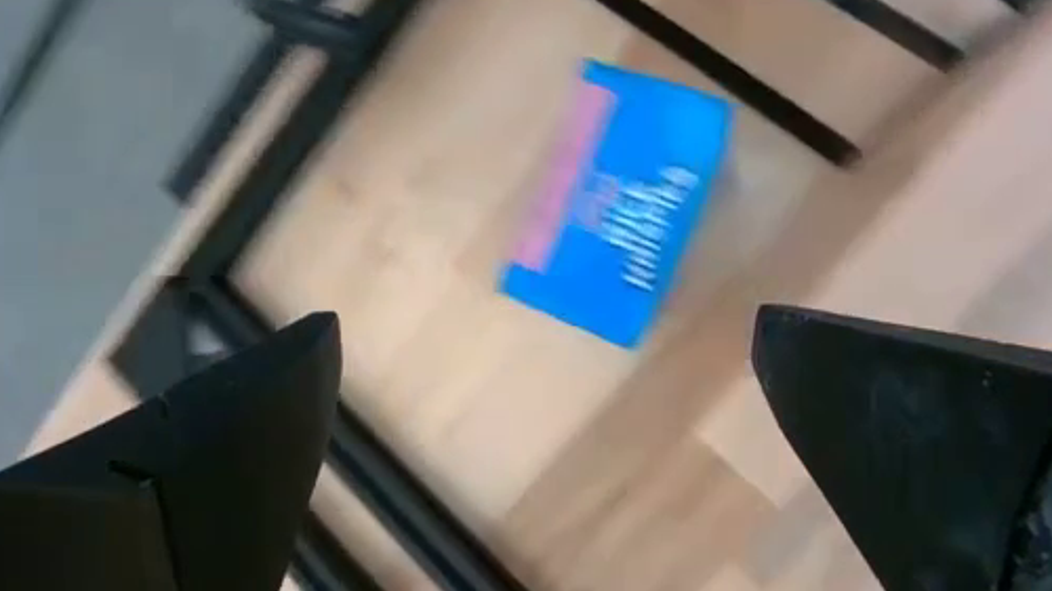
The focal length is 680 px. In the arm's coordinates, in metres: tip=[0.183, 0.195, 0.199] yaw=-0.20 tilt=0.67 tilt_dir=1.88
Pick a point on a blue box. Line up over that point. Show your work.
Blue box: at (617, 272)
Going straight down, the gripper lands at: (682, 366)
Error right in the image ~ -0.007 m
Error up in the image ~ 0.027 m
Image right, in the arm's axes = (cos(yaw), sin(yaw)) = (cos(-0.20), sin(-0.20)) = (0.980, -0.199)
Image up, in the arm's axes = (-sin(yaw), cos(yaw)) = (0.199, 0.980)
Move = error right * image right + error up * image up = -0.007 * (0.980, -0.199) + 0.027 * (0.199, 0.980) = (-0.001, 0.028) m
New position = tip + move = (0.183, 0.195) + (-0.001, 0.028) = (0.182, 0.223) m
Distance to move = sqrt((-0.001)**2 + 0.028**2) = 0.028 m
Lined up already (within 0.02 m)? 0.028 >= 0.02, so no
